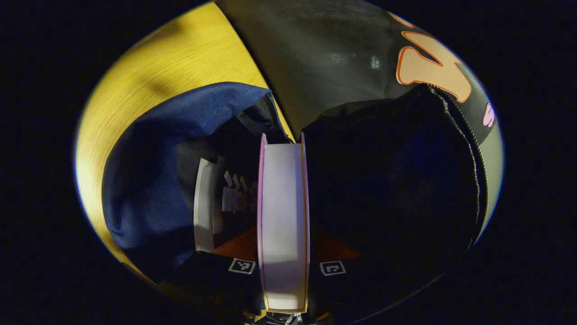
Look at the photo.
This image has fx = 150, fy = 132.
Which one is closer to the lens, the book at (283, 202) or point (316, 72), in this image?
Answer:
The book at (283, 202).
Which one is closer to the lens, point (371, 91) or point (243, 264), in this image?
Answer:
Point (243, 264).
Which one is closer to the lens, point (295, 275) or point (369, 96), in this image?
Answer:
Point (295, 275).
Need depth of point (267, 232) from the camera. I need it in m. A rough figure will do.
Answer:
0.09 meters.
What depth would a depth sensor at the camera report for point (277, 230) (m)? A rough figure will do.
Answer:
0.09 meters.
